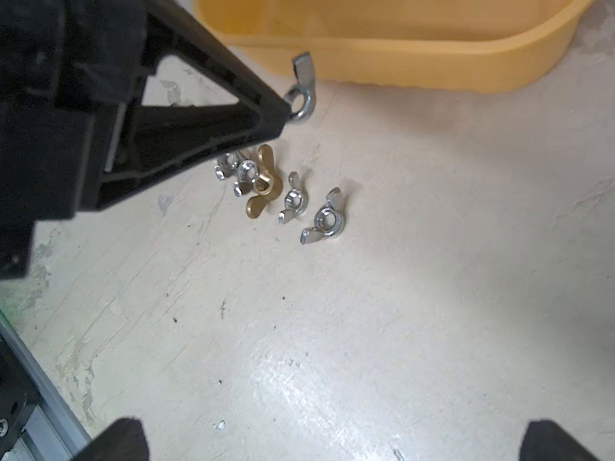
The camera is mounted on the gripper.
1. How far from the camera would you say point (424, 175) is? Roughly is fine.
25 centimetres
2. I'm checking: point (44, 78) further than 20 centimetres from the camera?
no
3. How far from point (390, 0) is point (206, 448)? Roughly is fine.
32 centimetres
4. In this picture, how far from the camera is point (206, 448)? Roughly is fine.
28 centimetres
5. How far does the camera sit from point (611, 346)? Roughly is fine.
19 centimetres
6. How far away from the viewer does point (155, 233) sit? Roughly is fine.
34 centimetres
